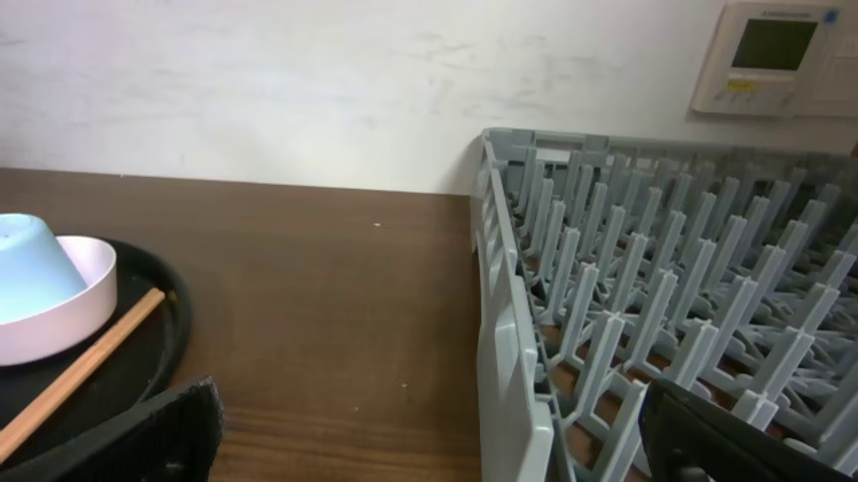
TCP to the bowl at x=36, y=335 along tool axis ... 16.7cm
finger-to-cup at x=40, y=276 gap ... 33.7cm
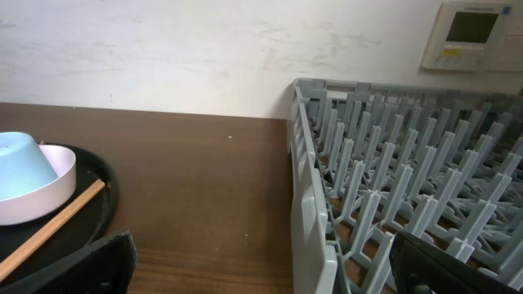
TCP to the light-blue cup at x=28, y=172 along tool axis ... 18.9cm
